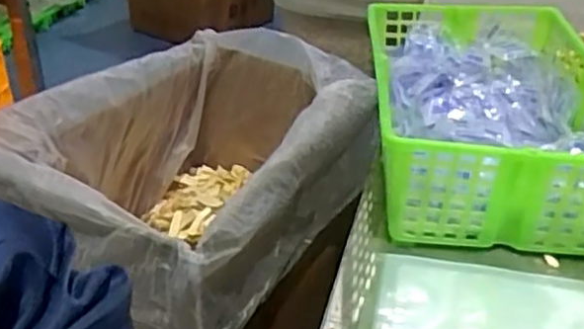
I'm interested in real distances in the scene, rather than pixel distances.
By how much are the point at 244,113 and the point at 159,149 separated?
173 millimetres

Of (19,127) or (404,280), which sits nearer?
(404,280)

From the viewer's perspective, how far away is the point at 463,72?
72.1cm

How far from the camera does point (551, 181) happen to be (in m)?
0.50

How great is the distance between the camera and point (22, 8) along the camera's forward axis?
6.313ft

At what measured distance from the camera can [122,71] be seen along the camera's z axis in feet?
3.73

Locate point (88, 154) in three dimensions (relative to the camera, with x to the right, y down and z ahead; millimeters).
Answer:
(-348, -17, 1172)

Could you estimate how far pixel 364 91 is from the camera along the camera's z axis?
1.11m

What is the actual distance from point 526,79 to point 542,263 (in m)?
0.25

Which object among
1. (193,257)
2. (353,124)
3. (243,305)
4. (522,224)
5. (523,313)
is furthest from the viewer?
(353,124)

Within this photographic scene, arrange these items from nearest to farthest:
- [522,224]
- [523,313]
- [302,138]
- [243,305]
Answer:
[523,313] < [522,224] < [243,305] < [302,138]

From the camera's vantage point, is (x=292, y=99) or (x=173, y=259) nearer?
(x=173, y=259)

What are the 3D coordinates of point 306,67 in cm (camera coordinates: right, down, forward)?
(2.6, -16.9, 117.6)

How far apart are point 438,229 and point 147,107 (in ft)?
2.55

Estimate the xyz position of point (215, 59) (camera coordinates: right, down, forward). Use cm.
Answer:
(-14.6, -20.1, 130.2)

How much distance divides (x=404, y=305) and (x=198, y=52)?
3.014ft

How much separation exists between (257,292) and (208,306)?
0.283 ft

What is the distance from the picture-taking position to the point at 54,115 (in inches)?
40.34

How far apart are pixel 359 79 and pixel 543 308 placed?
2.258 feet

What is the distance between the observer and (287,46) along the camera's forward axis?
1191mm

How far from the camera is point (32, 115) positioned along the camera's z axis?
100.8 cm

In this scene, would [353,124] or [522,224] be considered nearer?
[522,224]

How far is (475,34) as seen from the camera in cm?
76.2
